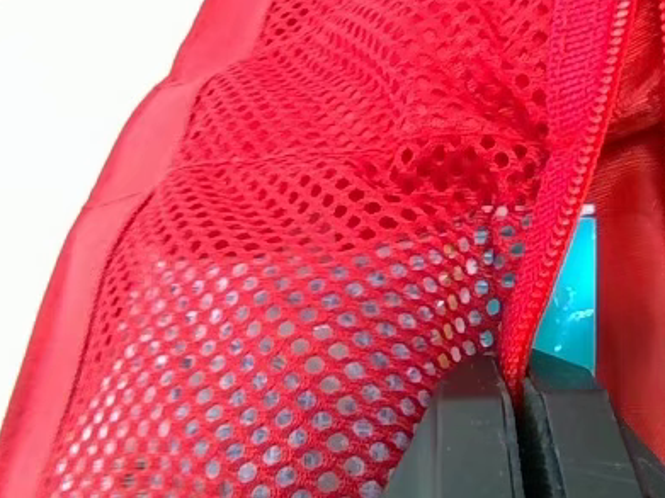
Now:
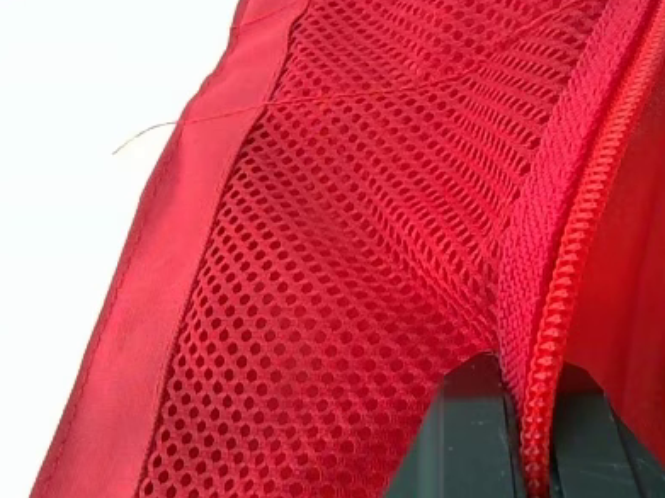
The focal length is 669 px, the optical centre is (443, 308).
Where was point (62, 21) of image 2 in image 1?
out of view
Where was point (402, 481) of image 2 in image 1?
on the gripper
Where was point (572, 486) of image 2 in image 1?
on the gripper
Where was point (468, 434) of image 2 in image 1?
on the gripper
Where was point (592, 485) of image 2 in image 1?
on the gripper
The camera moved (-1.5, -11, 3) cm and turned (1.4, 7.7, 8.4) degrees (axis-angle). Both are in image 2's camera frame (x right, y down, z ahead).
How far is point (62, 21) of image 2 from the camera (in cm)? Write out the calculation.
Match in image 1: out of view, so can't triangulate
Depth by eye ≈ 25.9 cm
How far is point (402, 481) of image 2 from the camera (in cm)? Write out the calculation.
Match in image 1: it moves with the camera, so can't triangulate
Depth by eye ≈ 6.5 cm
